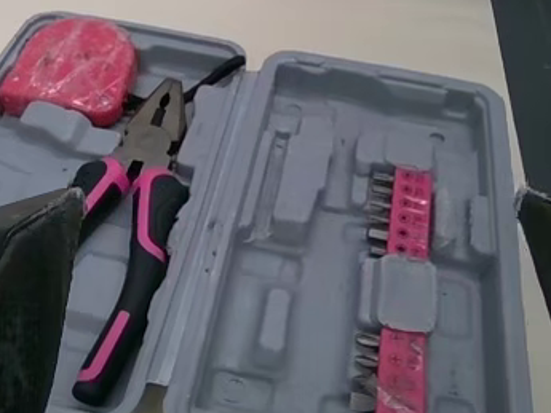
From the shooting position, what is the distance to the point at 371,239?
25.9 centimetres

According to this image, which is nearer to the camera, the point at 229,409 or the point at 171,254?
the point at 229,409

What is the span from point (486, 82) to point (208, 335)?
215 mm

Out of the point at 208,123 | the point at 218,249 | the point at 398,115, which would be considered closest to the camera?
the point at 218,249

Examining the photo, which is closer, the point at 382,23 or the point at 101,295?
the point at 101,295

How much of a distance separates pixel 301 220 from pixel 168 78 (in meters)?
0.103

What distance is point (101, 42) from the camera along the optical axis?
30.2cm

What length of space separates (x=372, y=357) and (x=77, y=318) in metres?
0.108

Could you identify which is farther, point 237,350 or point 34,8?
point 34,8

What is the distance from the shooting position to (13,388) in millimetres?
71

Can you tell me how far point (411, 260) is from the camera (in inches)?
9.76

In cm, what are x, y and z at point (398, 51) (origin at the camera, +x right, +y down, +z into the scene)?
(7.0, -8.8, 35.3)

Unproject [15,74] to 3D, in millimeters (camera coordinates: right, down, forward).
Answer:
(-123, -62, 288)

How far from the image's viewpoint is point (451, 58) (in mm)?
354

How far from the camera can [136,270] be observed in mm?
237

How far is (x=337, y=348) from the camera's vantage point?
23.9 cm

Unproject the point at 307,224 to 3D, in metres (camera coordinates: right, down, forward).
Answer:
(0.013, 0.007, 0.260)

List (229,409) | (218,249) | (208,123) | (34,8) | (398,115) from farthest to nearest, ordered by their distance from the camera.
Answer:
(34,8) → (398,115) → (208,123) → (218,249) → (229,409)

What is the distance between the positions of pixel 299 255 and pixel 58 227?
17.7 centimetres

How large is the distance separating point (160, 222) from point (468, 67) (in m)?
0.201

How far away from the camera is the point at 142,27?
316 mm

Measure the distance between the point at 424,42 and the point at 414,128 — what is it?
3.03 inches

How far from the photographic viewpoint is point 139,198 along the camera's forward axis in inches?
10.02
